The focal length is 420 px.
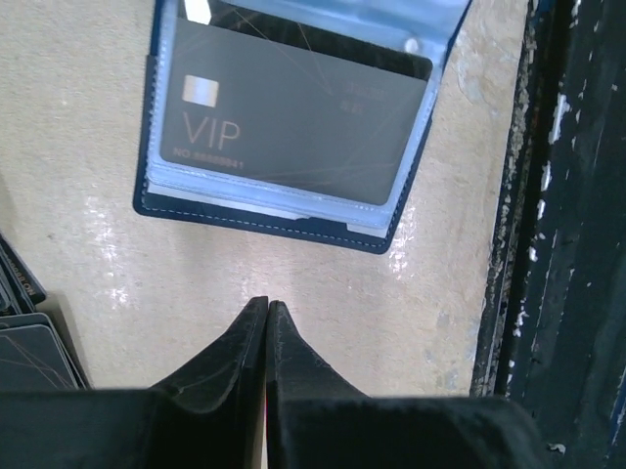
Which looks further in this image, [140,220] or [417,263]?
[417,263]

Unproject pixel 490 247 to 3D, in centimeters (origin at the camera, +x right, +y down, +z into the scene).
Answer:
(7.7, 0.6, 18.8)

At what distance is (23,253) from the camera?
0.164 metres

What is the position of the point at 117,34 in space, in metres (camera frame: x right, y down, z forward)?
(-0.067, -0.069, 0.141)

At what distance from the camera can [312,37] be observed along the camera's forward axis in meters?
0.138

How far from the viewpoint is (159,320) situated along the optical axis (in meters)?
0.182

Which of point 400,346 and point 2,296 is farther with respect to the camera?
point 400,346

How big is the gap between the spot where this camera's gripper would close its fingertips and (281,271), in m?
0.034

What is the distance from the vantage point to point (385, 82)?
0.146 m

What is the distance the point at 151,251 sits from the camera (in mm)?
170

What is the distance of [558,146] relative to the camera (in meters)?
0.171

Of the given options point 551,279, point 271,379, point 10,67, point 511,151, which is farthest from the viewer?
point 551,279

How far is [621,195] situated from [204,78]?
0.572ft

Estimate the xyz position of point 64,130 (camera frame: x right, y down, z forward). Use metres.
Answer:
(-0.092, -0.038, 0.149)

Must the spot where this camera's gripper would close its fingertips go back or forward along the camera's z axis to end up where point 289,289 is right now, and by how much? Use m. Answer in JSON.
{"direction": "forward", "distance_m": 0.036}

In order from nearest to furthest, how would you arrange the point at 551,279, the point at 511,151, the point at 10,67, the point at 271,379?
1. the point at 271,379
2. the point at 10,67
3. the point at 511,151
4. the point at 551,279

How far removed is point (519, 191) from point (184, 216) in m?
0.137

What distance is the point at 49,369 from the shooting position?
0.175m

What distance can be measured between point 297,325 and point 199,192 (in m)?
0.076

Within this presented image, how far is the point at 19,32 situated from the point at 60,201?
2.36 inches

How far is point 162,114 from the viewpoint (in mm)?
140

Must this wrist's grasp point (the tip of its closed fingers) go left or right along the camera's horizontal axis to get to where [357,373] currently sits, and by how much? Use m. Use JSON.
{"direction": "right", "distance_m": 0.037}

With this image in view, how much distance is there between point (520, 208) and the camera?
182mm

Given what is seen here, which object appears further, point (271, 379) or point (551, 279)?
point (551, 279)

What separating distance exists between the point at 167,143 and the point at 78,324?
95 millimetres

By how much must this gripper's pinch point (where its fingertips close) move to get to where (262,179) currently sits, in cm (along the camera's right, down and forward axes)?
(-0.3, -4.6, 0.6)

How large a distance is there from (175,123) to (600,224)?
0.179 m
